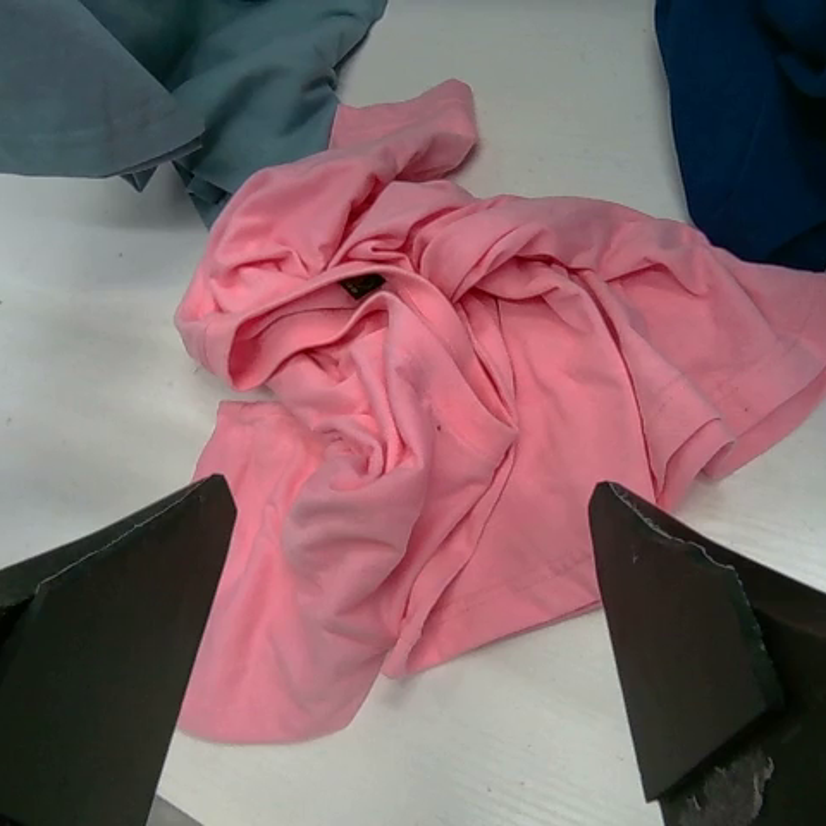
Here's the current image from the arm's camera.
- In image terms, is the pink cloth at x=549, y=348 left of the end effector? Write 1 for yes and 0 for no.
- 0
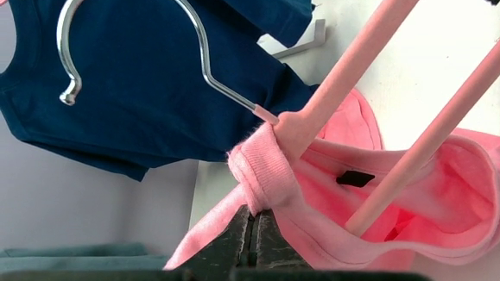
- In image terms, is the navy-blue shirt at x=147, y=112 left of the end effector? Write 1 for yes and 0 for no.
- 1
